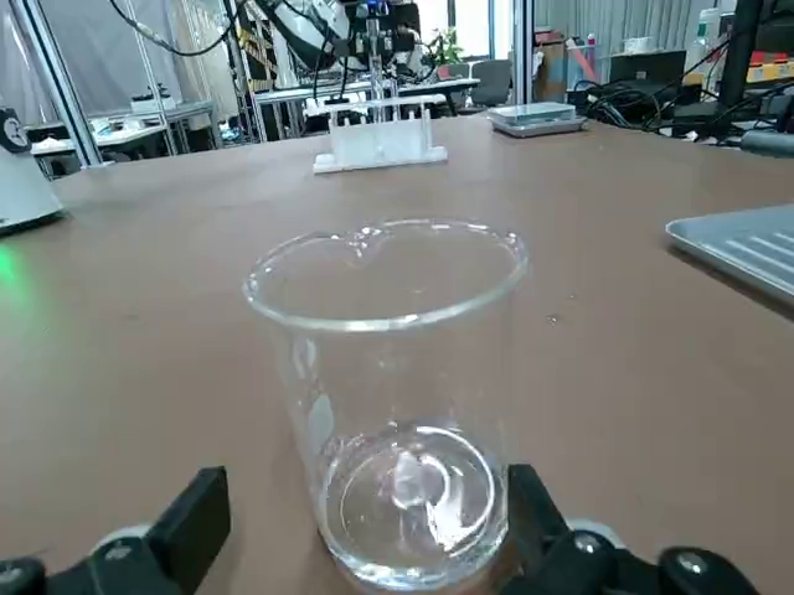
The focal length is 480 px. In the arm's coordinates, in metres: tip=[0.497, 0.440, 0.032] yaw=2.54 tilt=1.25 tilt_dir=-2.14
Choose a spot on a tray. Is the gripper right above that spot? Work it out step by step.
Tray: at (748, 244)
Where the gripper would land: (382, 526)
Gap right in the image ≈ 0.260 m
Gap up in the image ≈ 0.210 m
Image right, in the arm's axes = (cos(yaw), sin(yaw)) = (cos(2.54), sin(2.54)) = (-0.824, 0.566)
Image up, in the arm's axes = (-sin(yaw), cos(yaw)) = (-0.566, -0.824)
Move = gap right * image right + gap up * image up = 0.260 * (-0.824, 0.566) + 0.210 * (-0.566, -0.824) = (-0.333, -0.026) m
Target = tip + move = (0.497, 0.440) + (-0.333, -0.026) = (0.164, 0.414) m
Distance to move = sqrt((-0.333)^2 + (-0.026)^2) = 0.334 m
Lined up (within 0.02 m)? 0.334 >= 0.02, so no
